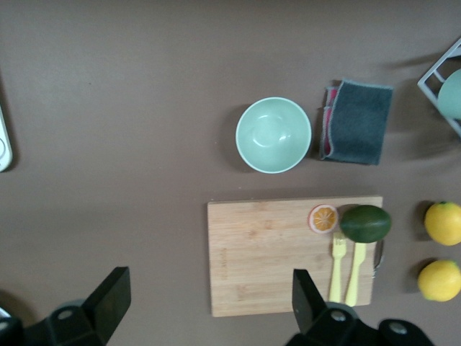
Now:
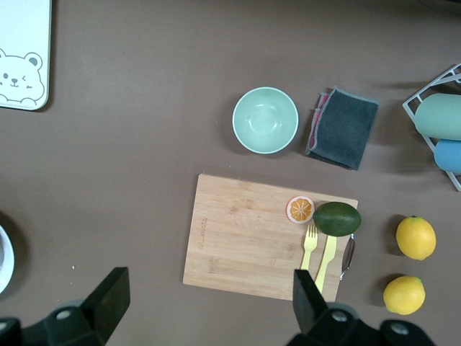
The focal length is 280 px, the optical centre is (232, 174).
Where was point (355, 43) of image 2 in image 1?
[358, 22]
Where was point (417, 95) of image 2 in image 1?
[433, 70]
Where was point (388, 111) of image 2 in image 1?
[403, 93]
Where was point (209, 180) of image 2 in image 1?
[221, 208]
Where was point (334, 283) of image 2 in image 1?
[368, 283]
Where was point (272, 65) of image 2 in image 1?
[267, 65]
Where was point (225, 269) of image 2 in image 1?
[254, 294]
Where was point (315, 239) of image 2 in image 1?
[343, 245]
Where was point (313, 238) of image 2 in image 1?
[341, 244]
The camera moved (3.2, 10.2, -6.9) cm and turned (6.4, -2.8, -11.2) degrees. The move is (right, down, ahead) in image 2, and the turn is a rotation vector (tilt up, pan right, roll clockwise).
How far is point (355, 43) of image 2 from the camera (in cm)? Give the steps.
In image 1: (358, 22)
Lens distortion: small
Without the rotation = (358, 22) rotated by (-6.4, 2.8, 11.2) degrees = (392, 84)
Disparity in y = 84 - 43 = 41 px
Pixels from centre = 84 - 174 = -90 px
Depth = (focal length * move down - pixels from centre * move ahead) / disparity = (280 * 10.2 - (-90) * (-6.9)) / 41 = (2856 - 621) / 41 = 2235 / 41 = 54.5 cm
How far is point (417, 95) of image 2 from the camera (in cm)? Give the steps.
In image 1: (433, 70)
Lens distortion: small
Without the rotation = (433, 70) rotated by (-6.4, 2.8, 11.2) degrees = (462, 143)
Disparity in y = 143 - 95 = 48 px
Pixels from centre = 143 - 174 = -31 px
Depth = (focal length * move down - pixels from centre * move ahead) / disparity = (280 * 10.2 - (-31) * (-6.9)) / 48 = (2856 - 213.9) / 48 = 2642.1 / 48 = 55.0 cm
